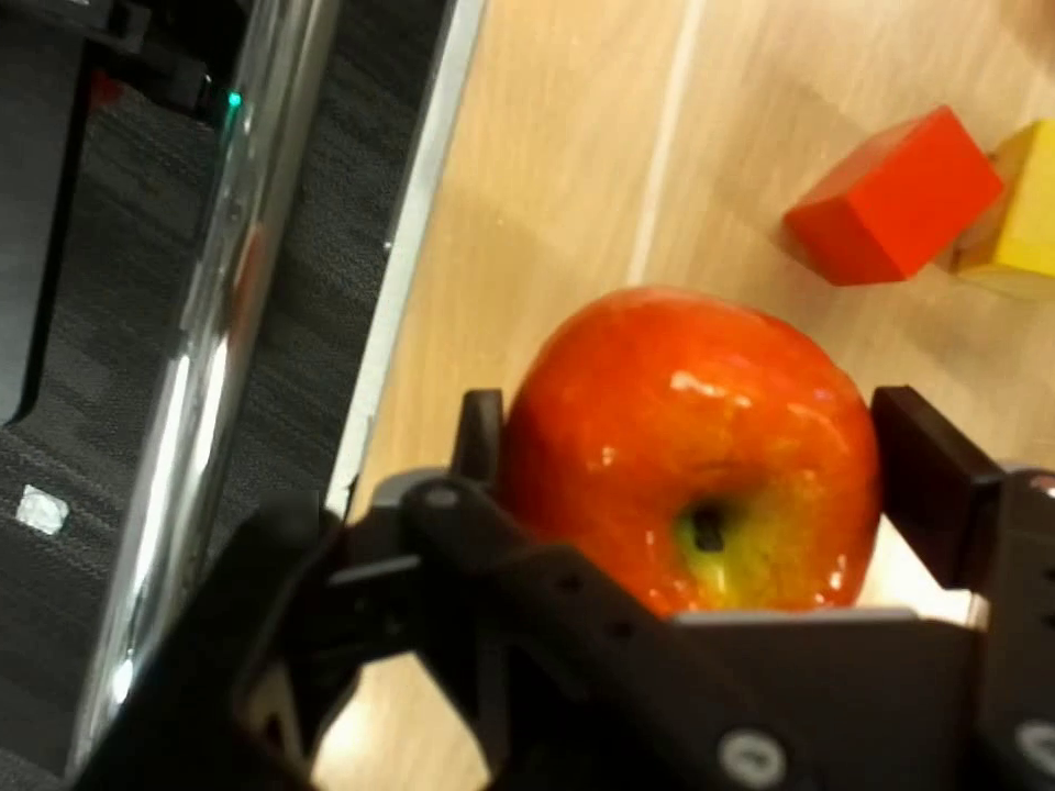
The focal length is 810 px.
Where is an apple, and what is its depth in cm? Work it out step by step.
Position in the image: (690, 448)
Edge pixels: (512, 404), (879, 513)
Size in the image = sqrt((879 - 512)**2 + (513 - 404)**2) = 383 px
Physical size ~ 6.9 cm
Depth = focal length * physical size / size in the image = 810 * 6.9 / 383 = 14.6 cm
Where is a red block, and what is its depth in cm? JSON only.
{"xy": [910, 188], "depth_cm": 19.7}
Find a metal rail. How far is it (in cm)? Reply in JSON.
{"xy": [280, 73], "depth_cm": 22.3}
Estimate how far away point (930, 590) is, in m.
0.25
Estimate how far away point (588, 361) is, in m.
0.14
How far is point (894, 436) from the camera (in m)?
0.15
